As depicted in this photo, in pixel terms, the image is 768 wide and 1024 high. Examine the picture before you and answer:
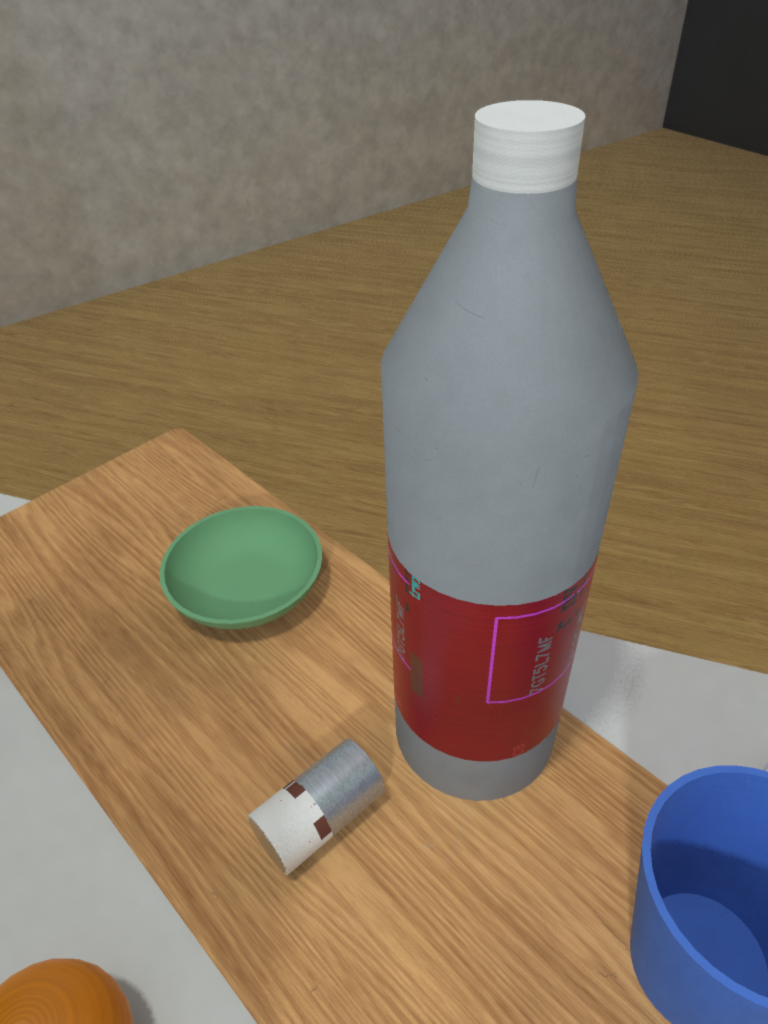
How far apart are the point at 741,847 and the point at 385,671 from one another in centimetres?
20.4

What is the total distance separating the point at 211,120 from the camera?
7.783 feet

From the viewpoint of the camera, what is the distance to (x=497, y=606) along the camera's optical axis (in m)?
0.278

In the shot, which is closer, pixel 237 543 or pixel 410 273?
pixel 237 543

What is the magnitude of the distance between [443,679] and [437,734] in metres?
0.046

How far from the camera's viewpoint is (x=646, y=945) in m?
0.288

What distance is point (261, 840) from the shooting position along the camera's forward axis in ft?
1.174

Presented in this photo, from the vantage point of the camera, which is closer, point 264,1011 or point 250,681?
point 264,1011

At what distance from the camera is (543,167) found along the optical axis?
0.655 feet

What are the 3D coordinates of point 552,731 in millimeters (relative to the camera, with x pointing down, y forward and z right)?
(109, 369, 84)

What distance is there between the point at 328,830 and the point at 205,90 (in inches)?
98.63

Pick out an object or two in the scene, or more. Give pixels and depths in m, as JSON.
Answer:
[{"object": "battery", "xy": [316, 805], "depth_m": 0.351}]

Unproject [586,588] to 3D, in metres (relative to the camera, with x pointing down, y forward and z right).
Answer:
(0.031, 0.299, 0.082)

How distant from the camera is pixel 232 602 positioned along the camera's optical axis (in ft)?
1.581

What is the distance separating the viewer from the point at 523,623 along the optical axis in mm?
286

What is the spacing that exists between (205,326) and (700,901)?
2.214 meters

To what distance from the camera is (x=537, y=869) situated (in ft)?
1.170

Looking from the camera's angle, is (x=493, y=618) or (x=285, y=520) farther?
(x=285, y=520)
